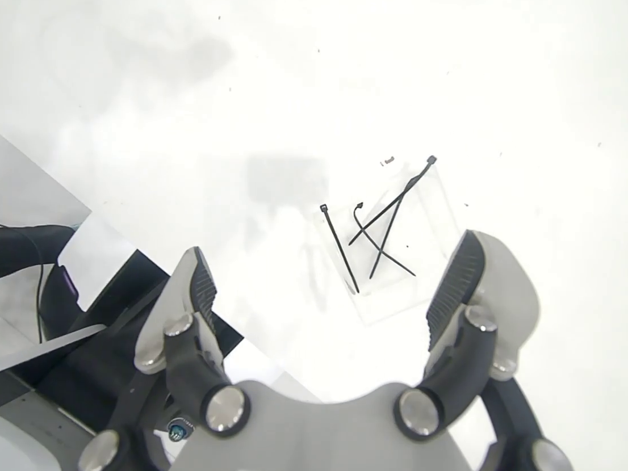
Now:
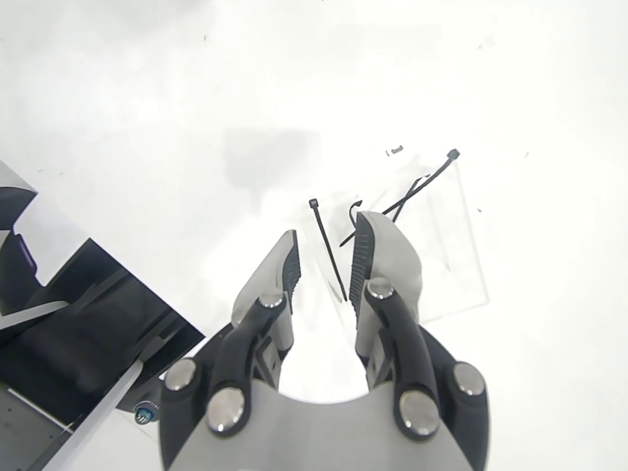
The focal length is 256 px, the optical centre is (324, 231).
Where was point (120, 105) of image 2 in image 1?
[167, 145]
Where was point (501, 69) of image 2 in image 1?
[467, 87]
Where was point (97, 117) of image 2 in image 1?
[149, 157]
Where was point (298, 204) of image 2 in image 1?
[310, 211]
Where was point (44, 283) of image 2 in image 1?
[84, 308]
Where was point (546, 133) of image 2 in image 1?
[514, 134]
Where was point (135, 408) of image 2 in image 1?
[169, 426]
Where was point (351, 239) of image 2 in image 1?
[358, 237]
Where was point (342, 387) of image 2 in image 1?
[362, 373]
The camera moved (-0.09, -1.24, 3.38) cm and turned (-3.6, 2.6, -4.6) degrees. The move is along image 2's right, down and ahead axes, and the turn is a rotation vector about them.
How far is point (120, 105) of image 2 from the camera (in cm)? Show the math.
Match in image 1: (167, 145)
Lens distortion: small
With the camera's turn undone = (167, 145) rotated by (3.6, -2.6, 4.6) degrees = (155, 110)
Shift in x = 155 − 120 = 35 px
Pixels from centre = 155 − 324 = -169 px
Depth = (focal length × move right − pixels from centre × move ahead) ÷ shift = (256 × (-0.09) − (-169) × 3.38) ÷ 35 = (-23.04 − (-571.22)) ÷ 35 = 548.18 ÷ 35 = 15.7 cm
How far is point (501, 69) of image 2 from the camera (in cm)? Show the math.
Match in image 1: (467, 87)
Lens distortion: small
With the camera's turn undone = (467, 87) rotated by (3.6, -2.6, 4.6) degrees = (469, 81)
Shift in x = 469 − 501 = -32 px
Pixels from centre = 469 − 324 = 145 px
Depth = (focal length × move right − pixels from centre × move ahead) ÷ shift = (256 × (-0.09) − 145 × 3.38) ÷ (-32) = (-23.04 − 490.1) ÷ (-32) = -513.14 ÷ (-32) = 16.0 cm
